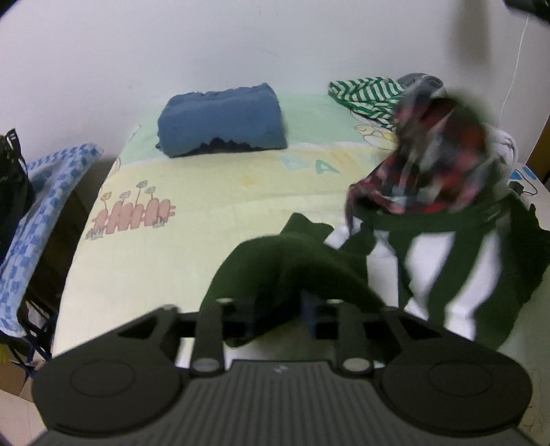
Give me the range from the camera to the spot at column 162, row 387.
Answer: I'd estimate 5 cm.
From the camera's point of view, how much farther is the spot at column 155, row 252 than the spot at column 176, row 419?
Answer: The spot at column 155, row 252 is 21 cm farther back.
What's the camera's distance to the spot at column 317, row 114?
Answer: It's roughly 48 cm from the lens.
